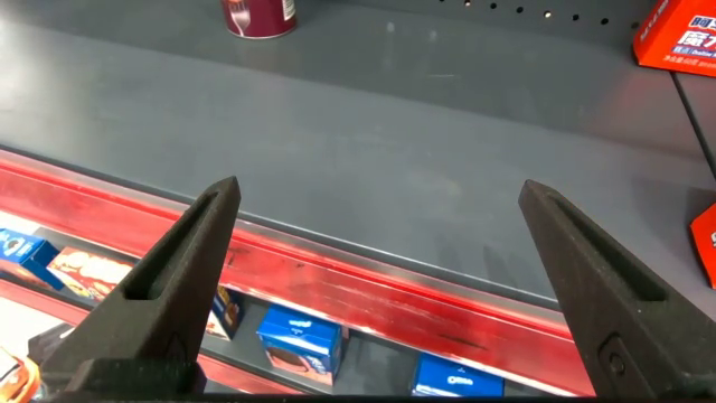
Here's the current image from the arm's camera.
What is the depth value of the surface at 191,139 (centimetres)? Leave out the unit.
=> 24.9
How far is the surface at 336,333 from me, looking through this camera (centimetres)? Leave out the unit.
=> 43.1
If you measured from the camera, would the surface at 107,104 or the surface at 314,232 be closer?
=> surface at 314,232
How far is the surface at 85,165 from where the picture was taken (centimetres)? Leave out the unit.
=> 23.4
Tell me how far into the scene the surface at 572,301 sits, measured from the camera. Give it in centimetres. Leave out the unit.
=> 9.3
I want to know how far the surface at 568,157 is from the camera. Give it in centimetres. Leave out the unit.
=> 23.1
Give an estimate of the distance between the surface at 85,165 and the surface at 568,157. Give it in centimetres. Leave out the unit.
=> 30.6
